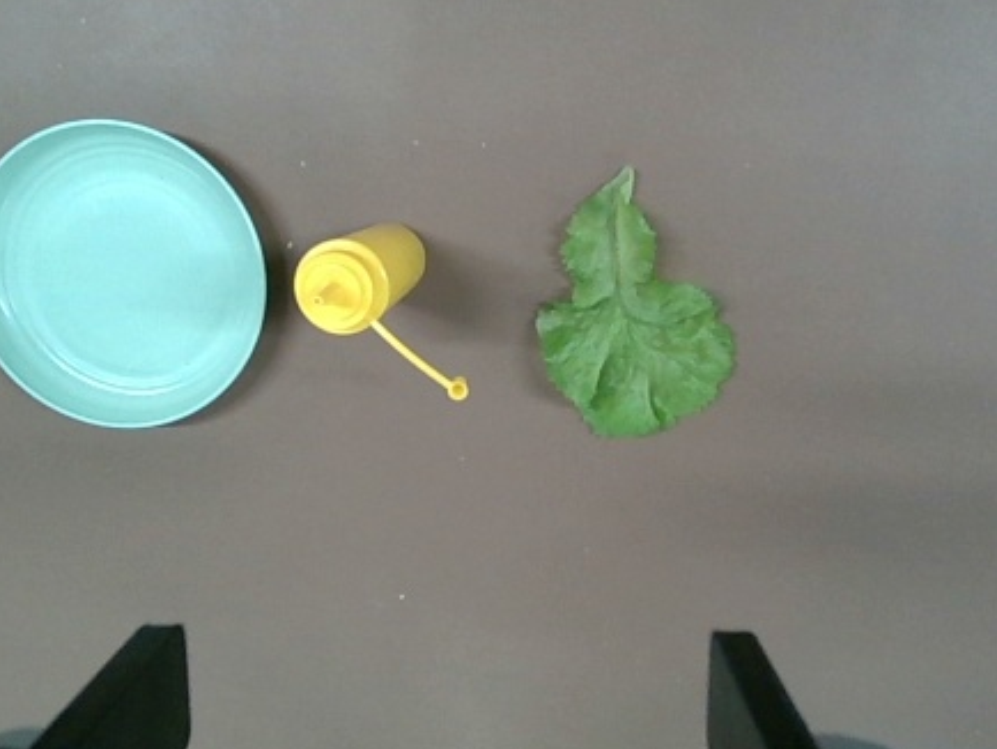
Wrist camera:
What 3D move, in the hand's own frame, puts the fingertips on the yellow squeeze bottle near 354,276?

Left 6.4 cm, up 5.3 cm, forward 27.3 cm

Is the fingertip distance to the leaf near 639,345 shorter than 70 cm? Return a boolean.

True

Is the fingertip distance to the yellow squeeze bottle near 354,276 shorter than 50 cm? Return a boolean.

True

